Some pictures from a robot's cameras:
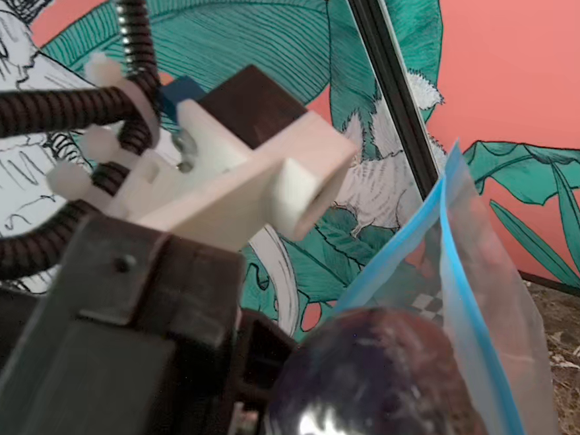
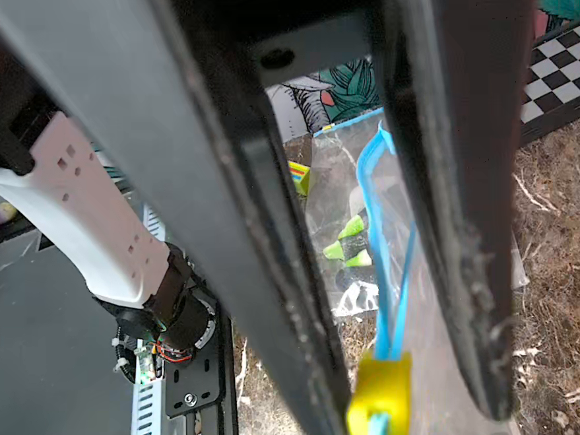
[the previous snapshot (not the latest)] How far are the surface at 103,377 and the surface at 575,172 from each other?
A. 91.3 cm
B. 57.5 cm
B

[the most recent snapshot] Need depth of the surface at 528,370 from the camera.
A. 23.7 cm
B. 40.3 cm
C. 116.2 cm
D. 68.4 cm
B

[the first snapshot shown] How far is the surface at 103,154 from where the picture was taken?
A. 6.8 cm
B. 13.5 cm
B

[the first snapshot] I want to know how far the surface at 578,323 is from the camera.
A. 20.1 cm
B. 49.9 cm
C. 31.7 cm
B

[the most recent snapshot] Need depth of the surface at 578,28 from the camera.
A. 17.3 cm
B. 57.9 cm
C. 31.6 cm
B

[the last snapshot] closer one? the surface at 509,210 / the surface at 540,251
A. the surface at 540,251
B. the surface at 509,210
B

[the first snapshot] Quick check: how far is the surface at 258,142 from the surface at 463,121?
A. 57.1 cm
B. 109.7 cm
A

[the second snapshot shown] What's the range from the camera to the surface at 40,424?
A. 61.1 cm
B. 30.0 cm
A

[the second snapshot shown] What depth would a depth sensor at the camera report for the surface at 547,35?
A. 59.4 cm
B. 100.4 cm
A

